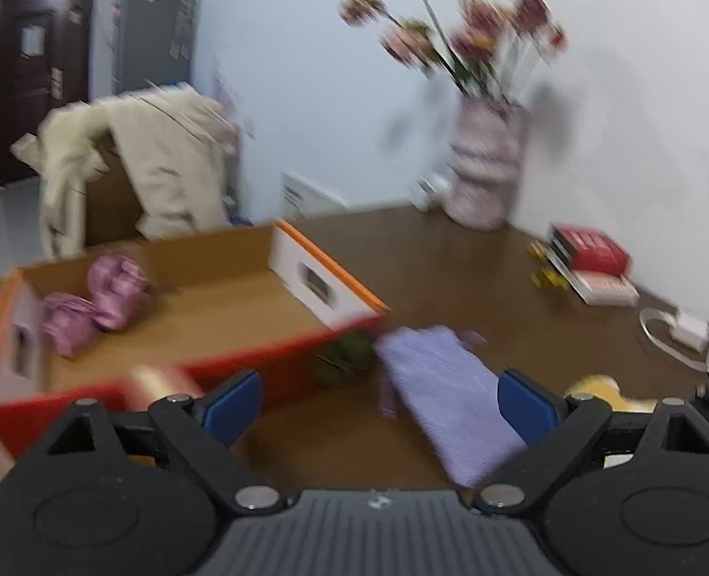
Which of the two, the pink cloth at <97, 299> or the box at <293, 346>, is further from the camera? the pink cloth
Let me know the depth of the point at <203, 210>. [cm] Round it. 104 centimetres
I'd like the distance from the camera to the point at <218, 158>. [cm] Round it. 105 centimetres
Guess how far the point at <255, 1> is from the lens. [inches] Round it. 60 inches
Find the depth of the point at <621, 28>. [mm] 481 millimetres
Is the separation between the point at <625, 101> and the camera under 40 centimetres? no
